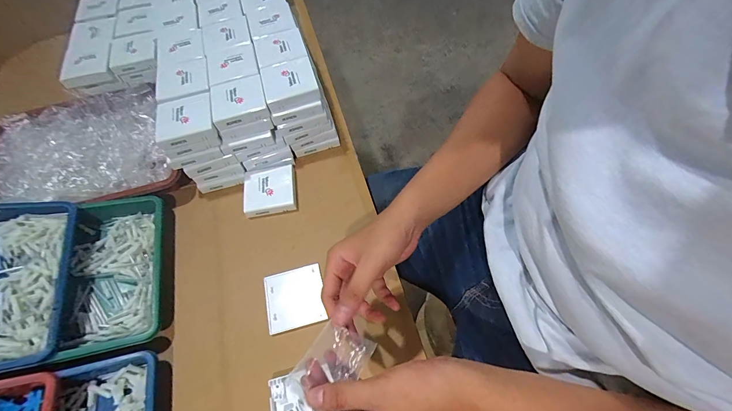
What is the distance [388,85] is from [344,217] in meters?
1.390

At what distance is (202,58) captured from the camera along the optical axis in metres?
0.557

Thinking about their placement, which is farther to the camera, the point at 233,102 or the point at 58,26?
the point at 58,26

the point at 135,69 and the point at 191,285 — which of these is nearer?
the point at 191,285

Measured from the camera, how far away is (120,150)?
1.940ft

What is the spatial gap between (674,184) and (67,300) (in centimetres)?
68.4

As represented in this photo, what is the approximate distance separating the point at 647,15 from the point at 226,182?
1.873 ft

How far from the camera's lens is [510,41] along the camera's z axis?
1906 mm

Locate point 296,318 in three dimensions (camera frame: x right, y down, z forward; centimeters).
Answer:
(-10.0, 16.3, 46.6)

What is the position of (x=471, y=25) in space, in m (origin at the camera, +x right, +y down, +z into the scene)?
(0.597, -1.021, 1.855)

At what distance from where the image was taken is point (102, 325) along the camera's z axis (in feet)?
1.499

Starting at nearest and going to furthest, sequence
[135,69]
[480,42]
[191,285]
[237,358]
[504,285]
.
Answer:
1. [504,285]
2. [237,358]
3. [191,285]
4. [135,69]
5. [480,42]

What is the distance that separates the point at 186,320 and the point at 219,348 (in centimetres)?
6.7

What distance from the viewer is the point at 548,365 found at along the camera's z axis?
33.8 cm

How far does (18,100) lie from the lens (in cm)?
93.0

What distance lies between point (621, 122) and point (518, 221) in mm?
136

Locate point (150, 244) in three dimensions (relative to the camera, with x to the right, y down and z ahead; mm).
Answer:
(-348, 63, 520)

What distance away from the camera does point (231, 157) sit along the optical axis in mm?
545

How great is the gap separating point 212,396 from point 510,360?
376 millimetres

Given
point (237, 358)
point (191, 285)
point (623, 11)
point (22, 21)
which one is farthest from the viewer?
point (22, 21)

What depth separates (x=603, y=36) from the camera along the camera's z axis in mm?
224

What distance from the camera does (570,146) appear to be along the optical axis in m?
0.248

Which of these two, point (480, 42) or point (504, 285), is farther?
point (480, 42)
